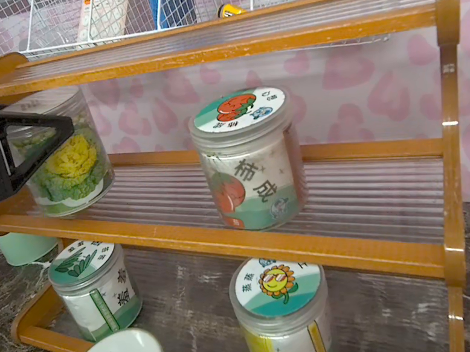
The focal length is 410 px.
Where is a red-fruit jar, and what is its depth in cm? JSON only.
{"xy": [245, 162], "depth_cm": 30.5}
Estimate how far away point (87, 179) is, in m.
0.396
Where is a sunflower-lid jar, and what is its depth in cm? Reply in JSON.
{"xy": [281, 325], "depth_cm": 32.3}
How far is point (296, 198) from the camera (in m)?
0.332
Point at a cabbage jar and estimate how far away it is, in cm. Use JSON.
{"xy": [82, 168], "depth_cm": 39.2}
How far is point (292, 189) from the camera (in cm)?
32.8
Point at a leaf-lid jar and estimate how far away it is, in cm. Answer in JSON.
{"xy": [94, 289], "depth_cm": 44.4}
